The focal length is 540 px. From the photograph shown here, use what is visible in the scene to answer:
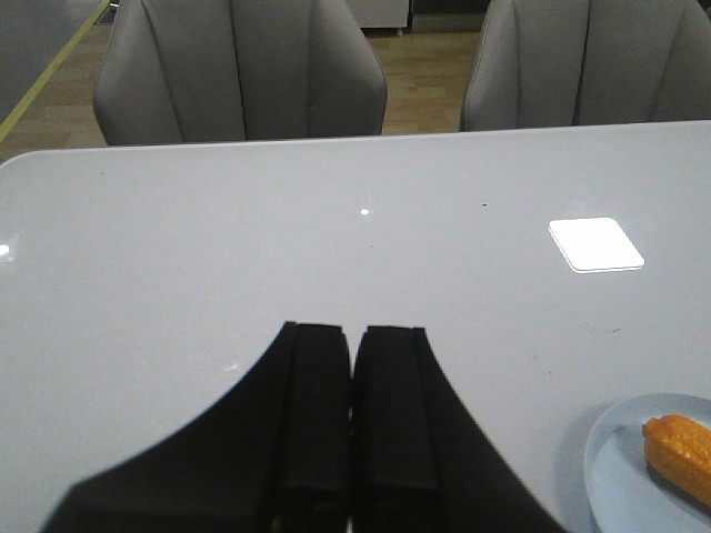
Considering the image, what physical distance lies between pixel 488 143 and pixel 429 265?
0.955 ft

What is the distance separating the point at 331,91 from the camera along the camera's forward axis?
1004 millimetres

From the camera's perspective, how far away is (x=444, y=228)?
64.8 cm

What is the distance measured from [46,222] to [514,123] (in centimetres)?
75.5

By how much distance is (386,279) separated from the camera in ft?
1.901

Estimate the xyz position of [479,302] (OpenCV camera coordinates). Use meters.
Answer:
(0.125, 0.062, 0.554)

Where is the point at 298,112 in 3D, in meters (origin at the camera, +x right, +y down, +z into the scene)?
(-0.112, -0.249, 1.051)

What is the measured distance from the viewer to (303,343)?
108 millimetres

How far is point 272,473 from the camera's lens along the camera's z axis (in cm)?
7.0

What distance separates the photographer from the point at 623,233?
25.42 inches

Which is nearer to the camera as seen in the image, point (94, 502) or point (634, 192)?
point (94, 502)

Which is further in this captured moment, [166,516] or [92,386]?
[92,386]

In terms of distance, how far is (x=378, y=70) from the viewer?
0.962 metres

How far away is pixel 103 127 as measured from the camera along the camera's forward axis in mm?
900

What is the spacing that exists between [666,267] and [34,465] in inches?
24.69

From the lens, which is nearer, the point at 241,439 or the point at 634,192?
the point at 241,439

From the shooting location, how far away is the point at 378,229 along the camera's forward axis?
64.6 centimetres

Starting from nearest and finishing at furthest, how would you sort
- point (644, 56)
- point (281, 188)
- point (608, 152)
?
point (281, 188), point (608, 152), point (644, 56)

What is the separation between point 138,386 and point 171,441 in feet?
1.438

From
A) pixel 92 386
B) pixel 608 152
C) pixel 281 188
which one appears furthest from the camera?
pixel 608 152

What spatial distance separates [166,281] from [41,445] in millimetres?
191

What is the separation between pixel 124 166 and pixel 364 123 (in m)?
0.433

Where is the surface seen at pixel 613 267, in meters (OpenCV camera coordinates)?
(0.281, 0.027, 0.600)
